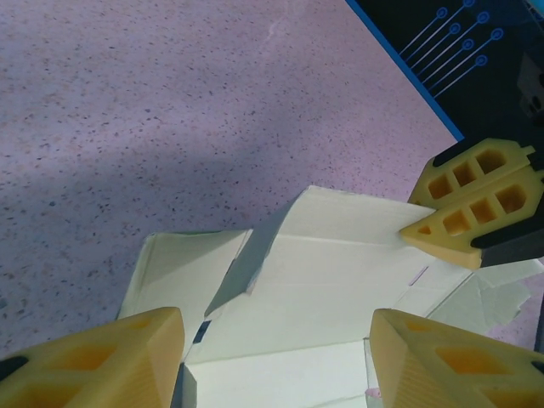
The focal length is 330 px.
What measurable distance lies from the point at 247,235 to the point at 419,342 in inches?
3.32

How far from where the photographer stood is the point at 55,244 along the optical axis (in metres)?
0.20

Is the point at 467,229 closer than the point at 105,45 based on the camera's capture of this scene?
Yes

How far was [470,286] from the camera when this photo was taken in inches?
9.42

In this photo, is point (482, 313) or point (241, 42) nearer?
point (482, 313)

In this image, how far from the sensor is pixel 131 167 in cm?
24.7

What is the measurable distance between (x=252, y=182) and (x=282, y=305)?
14.1cm

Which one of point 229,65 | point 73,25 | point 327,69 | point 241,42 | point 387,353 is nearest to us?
point 387,353

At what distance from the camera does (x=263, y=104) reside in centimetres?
35.9

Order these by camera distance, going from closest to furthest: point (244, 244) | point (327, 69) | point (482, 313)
point (244, 244), point (482, 313), point (327, 69)

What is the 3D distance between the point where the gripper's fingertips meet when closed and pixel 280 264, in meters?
0.07

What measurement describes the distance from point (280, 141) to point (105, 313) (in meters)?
0.23

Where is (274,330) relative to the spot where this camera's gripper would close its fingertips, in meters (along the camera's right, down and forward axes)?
(0.000, 0.043, 0.108)

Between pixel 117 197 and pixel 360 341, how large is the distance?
21.6 cm

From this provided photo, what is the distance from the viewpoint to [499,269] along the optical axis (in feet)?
0.72

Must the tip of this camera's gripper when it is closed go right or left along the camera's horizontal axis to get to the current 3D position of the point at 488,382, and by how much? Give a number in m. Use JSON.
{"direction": "right", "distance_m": 0.036}

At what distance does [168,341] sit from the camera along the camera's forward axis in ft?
0.27

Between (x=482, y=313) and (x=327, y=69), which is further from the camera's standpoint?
(x=327, y=69)

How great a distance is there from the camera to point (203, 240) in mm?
131

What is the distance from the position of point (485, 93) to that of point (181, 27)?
53.4cm

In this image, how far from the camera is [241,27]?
0.41 m

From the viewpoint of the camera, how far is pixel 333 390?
243 mm

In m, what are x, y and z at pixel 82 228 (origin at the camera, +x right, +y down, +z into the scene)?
(-0.122, 0.016, 0.211)

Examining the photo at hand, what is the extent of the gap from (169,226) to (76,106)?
0.12 meters

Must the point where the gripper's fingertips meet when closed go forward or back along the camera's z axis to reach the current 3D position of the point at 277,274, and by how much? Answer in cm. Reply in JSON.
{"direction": "forward", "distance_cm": 6.9}

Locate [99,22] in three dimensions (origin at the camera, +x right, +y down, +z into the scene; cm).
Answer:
(-15.5, -16.3, 29.4)

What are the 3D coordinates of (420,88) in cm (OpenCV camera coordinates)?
(28.4, -21.9, 62.9)
